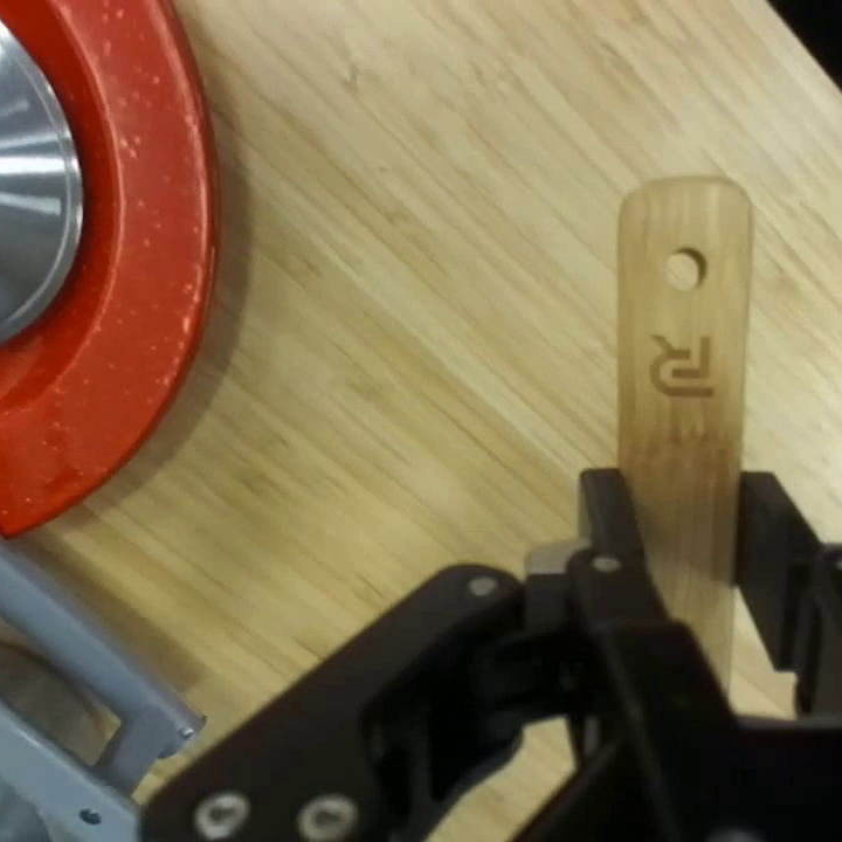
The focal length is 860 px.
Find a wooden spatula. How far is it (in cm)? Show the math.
Pixel: (685, 218)
Opposite edges: (619, 426), (742, 426)
Size in the image = 742 − 619 = 123 px
Actual size ≈ 2.3 cm
Distance = focal length × actual size / size in the image = 860 × 2.3 / 123 = 16.1 cm
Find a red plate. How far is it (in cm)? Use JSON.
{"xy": [14, 422], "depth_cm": 29.2}
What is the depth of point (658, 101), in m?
0.280
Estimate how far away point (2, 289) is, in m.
0.282
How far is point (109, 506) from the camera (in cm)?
31.7
